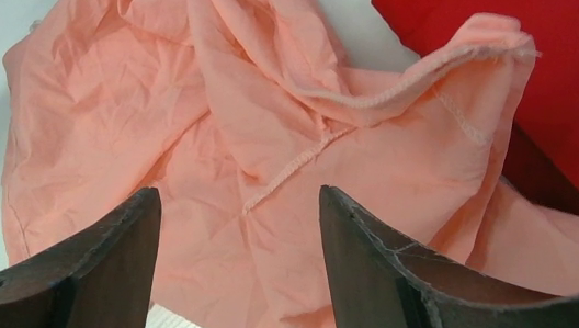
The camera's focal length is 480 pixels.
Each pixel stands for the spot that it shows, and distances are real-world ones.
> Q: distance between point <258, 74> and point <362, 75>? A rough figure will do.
7 cm
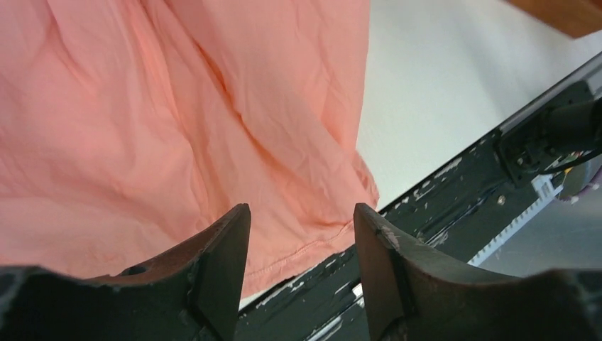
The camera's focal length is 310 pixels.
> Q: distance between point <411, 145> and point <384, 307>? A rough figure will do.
29 cm
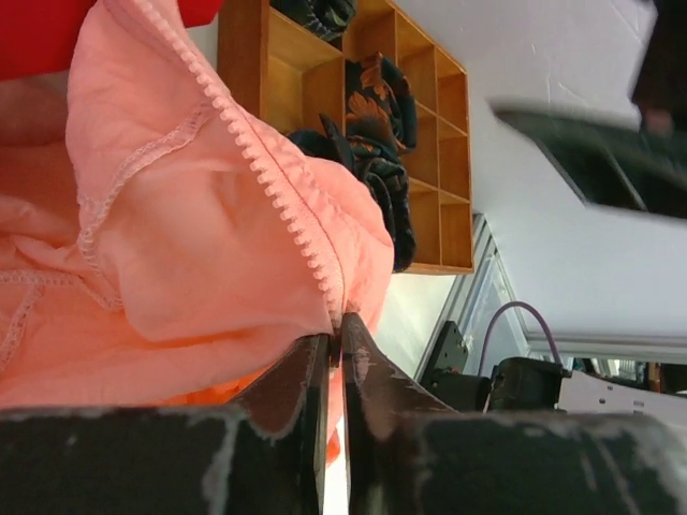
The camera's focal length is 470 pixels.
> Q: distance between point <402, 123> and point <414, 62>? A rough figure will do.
15 cm
